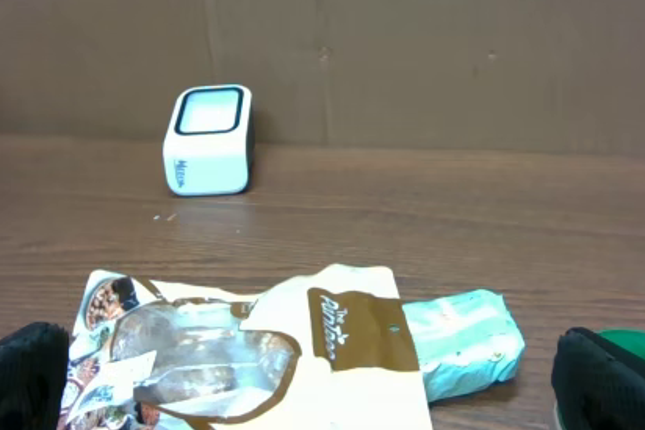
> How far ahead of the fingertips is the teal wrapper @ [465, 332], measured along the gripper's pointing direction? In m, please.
0.166 m
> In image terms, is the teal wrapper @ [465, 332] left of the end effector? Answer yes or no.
No
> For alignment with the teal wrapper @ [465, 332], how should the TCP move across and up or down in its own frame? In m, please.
Right: 0.091 m, down: 0.148 m
